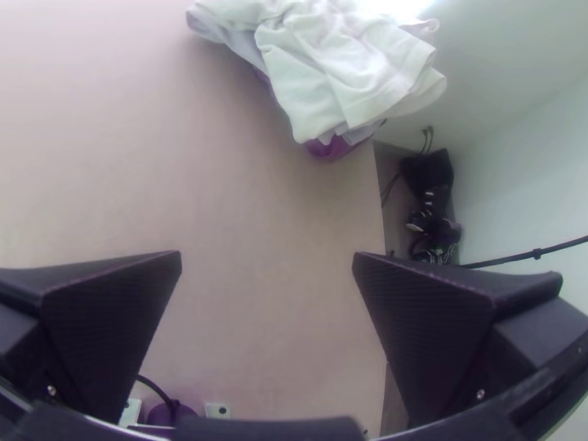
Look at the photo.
**Question:** is the spot at pixel column 438, row 167 more distant from the lens than the spot at pixel column 228, row 104
Return a boolean.
**Answer:** True

**Question:** I'd like to know the distance between the spot at pixel column 116, row 298 and the spot at pixel column 340, row 20.
**Answer:** 31.5 cm

**Question:** Need depth of the spot at pixel column 184, row 176 from the camera.
**Answer:** 27.2 cm

**Question:** Checking: how far is the spot at pixel column 297, row 247 from my camera right now?
**Answer:** 30.4 cm

**Question:** How distant is the spot at pixel column 438, row 167 from the spot at pixel column 228, row 104?
**Answer:** 157.2 cm

**Question:** What distance separates the spot at pixel column 121, row 347 from the spot at pixel column 297, row 247?
**Answer:** 24.7 cm

**Question:** Looking at this photo, what's the depth of the spot at pixel column 116, row 298?
**Answer:** 6.1 cm

**Question:** Camera-wise, the spot at pixel column 121, row 347 or the spot at pixel column 340, row 20, which is closer?
**Answer:** The spot at pixel column 121, row 347

